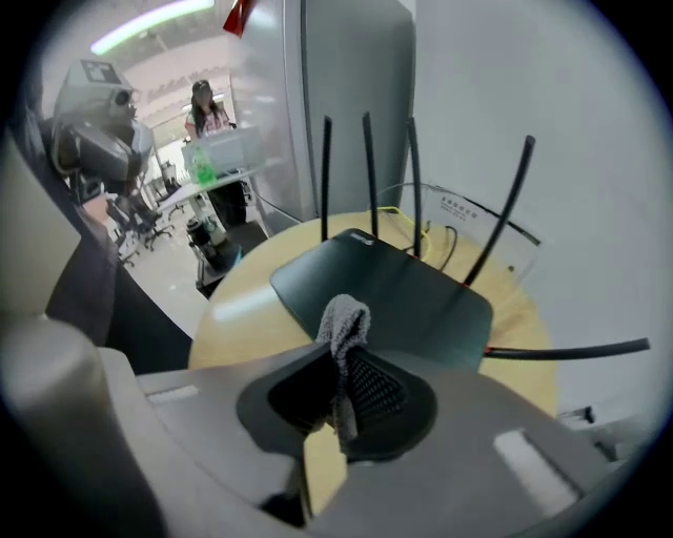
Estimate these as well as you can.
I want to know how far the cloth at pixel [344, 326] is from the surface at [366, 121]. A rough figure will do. roughly 24cm
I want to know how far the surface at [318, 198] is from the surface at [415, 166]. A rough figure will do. roughly 33cm
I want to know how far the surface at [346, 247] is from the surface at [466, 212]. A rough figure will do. roughly 32cm
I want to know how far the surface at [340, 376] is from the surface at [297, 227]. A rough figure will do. roughly 34cm
